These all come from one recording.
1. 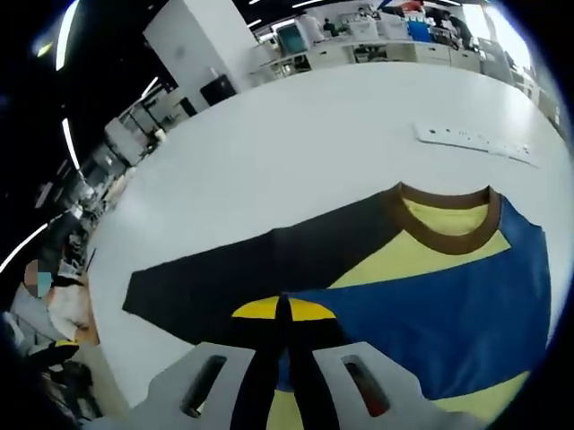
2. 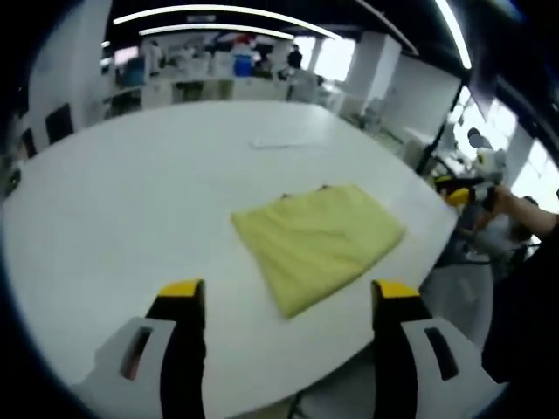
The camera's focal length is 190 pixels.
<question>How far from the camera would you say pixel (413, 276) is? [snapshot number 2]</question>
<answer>about 327 millimeters</answer>
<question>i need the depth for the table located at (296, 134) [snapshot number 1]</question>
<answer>about 321 millimeters</answer>
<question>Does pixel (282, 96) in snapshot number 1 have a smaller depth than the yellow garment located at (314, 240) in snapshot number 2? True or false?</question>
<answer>false</answer>
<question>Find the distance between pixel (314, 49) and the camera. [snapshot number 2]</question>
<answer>about 4121 millimeters</answer>
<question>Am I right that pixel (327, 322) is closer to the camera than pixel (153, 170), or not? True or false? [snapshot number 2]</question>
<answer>true</answer>
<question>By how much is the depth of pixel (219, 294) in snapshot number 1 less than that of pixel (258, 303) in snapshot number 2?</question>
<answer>55 millimeters</answer>
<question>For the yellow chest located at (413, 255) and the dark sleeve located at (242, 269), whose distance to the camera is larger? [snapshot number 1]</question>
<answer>the dark sleeve</answer>
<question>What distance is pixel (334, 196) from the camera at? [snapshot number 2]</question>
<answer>about 450 millimeters</answer>
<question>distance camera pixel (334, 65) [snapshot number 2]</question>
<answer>about 3919 millimeters</answer>
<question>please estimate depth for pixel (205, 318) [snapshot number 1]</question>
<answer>about 174 millimeters</answer>
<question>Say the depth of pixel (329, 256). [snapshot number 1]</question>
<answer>about 165 millimeters</answer>
